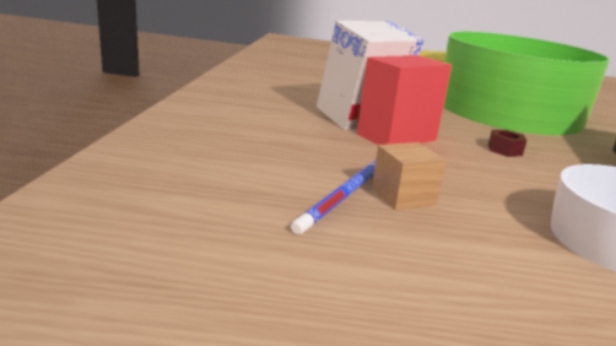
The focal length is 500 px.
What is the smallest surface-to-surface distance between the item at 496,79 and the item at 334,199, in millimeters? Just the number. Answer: 162
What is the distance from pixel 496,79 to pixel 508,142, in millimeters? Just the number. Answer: 87
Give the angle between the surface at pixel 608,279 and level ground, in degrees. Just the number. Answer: 0
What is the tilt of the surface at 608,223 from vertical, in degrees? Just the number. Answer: 2
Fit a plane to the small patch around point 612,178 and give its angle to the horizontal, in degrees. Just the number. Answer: 88
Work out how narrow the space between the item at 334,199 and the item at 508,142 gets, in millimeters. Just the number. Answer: 101
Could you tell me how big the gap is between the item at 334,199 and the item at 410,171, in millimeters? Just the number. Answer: 5
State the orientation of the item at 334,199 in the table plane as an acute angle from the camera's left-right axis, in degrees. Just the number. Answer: 60
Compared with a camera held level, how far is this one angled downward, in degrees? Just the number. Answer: 24
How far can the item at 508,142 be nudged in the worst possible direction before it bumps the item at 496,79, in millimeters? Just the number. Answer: 48
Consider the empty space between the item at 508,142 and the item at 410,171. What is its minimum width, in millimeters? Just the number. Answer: 109
